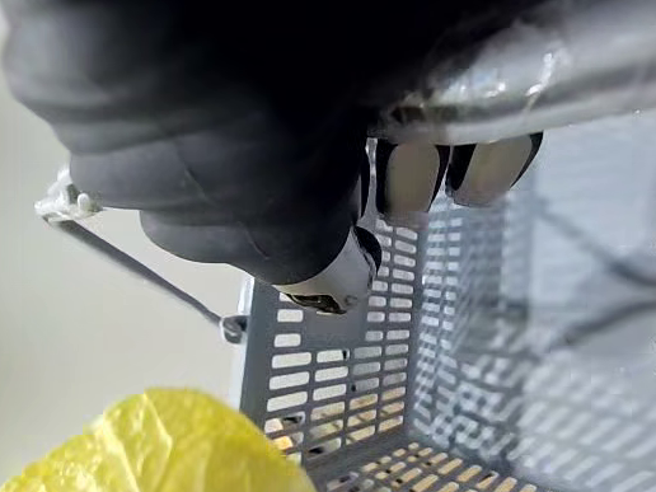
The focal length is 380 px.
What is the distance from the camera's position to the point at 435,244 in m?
0.32

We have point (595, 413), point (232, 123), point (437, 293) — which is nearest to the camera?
point (232, 123)

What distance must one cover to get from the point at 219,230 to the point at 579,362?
0.879 feet

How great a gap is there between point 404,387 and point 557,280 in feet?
0.47

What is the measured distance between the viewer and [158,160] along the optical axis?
6.0 centimetres

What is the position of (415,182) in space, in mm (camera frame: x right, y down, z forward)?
(20, -15, 91)

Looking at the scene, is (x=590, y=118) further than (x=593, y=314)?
No

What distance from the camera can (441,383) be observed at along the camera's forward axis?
30.7 centimetres

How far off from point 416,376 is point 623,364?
14.3cm

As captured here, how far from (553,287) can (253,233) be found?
0.26 m

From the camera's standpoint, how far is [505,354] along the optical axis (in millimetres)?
282

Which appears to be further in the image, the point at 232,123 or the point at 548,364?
the point at 548,364

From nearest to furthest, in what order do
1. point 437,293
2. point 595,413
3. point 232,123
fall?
point 232,123 → point 595,413 → point 437,293

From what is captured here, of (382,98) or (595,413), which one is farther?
(595,413)

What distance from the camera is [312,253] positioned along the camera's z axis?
0.08 m

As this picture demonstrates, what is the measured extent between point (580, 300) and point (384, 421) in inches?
6.47

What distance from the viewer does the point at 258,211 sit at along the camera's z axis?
0.232ft

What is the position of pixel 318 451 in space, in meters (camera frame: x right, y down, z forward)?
(-0.007, 0.138, 0.252)

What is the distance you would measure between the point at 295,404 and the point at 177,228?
0.20 metres

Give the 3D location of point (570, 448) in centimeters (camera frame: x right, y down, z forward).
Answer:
(15.8, 13.2, 24.3)

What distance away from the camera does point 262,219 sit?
7.3 cm

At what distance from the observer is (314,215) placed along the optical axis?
0.245ft

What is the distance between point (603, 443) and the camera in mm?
232
